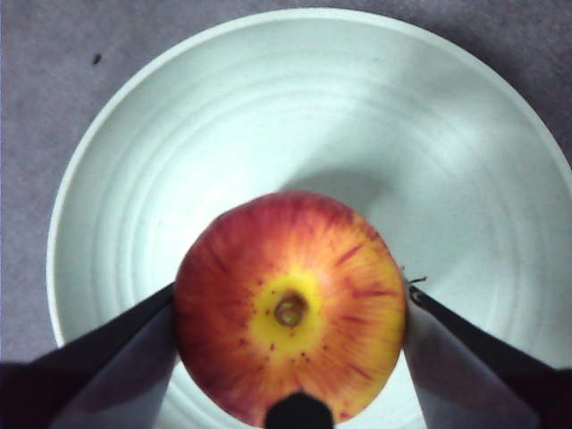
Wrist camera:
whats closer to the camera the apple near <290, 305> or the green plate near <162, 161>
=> The apple
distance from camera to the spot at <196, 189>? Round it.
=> ~7 inches
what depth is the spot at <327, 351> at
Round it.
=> ~4 inches
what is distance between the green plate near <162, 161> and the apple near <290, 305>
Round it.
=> ~4 inches
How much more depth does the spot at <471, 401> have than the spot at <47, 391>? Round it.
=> ~1 inch
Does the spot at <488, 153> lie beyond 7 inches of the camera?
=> No
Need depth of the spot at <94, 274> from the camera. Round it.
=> ~6 inches
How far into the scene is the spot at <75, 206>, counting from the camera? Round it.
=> ~6 inches
